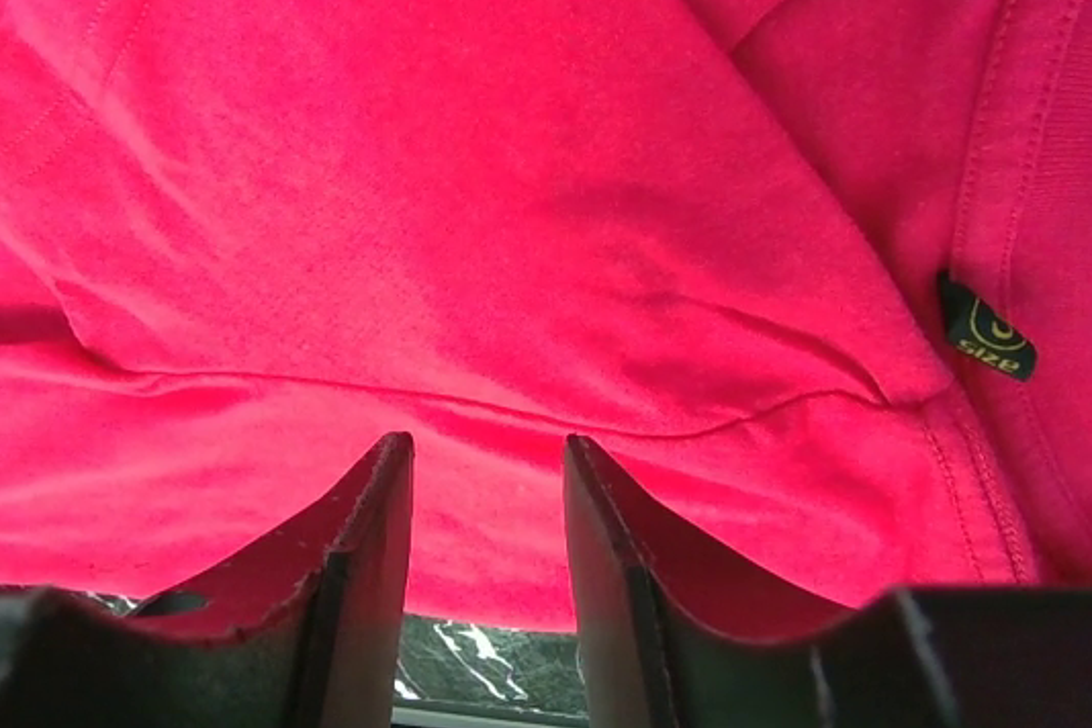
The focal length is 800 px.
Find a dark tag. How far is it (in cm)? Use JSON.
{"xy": [980, 332], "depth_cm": 14.5}
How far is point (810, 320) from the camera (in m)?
0.155
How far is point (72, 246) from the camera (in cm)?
20.8
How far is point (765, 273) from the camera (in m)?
0.153
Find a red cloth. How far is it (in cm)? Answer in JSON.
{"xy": [252, 162], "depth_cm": 17.7}
